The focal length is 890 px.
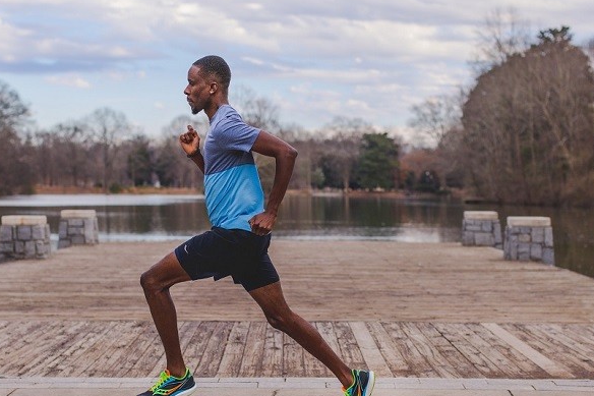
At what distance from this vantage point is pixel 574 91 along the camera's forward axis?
55412 millimetres

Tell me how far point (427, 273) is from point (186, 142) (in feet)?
28.2

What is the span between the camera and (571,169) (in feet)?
178

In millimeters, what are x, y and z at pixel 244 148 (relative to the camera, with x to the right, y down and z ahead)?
(-251, -239, 4261)

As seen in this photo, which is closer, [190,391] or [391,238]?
[190,391]

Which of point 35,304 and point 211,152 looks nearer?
point 211,152

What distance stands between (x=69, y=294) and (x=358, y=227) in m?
22.5

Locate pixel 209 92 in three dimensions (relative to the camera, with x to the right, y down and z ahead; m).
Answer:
(-0.45, -0.54, 4.55)

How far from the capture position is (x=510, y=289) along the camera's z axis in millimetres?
10852

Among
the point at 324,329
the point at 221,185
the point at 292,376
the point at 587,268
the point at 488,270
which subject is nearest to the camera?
the point at 221,185

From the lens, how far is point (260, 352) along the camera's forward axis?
648 centimetres

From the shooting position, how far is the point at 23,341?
696 centimetres

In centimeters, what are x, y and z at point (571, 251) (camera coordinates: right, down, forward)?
(654, 129, 2113)

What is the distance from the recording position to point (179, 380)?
15.2 feet

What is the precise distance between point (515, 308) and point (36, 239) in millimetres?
8912

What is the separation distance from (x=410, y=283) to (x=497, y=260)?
4001 millimetres

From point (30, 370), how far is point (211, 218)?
7.22 feet

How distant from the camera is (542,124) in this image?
5925cm

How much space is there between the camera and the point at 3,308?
29.5 feet

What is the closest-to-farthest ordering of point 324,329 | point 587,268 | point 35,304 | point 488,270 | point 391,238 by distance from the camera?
point 324,329 → point 35,304 → point 488,270 → point 587,268 → point 391,238

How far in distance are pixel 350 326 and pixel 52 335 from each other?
254 centimetres

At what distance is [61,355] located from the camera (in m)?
6.38
